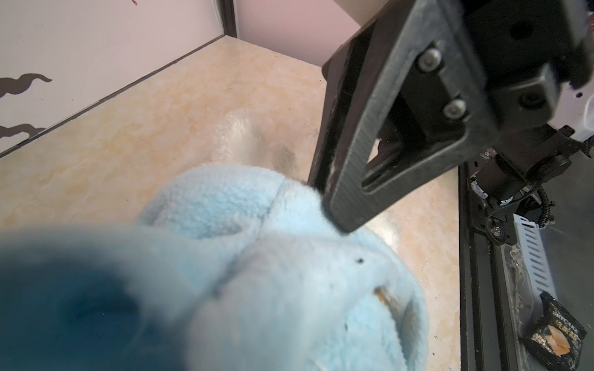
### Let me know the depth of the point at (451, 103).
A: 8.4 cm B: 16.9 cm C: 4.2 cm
A: 8.4 cm

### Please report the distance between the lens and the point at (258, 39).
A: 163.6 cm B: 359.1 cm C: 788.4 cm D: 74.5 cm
D: 74.5 cm

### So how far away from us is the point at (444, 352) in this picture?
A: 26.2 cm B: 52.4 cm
A: 26.2 cm

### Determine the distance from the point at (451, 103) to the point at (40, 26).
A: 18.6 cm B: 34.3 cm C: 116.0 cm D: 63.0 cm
D: 63.0 cm

